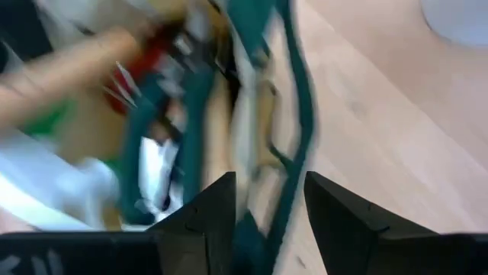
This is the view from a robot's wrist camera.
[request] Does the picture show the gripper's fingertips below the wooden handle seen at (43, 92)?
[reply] Yes.
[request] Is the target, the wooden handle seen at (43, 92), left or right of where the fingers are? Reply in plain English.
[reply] The wooden handle seen at (43, 92)? left.
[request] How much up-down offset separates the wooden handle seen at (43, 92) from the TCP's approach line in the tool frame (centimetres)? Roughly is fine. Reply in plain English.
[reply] Should be 3 centimeters up.
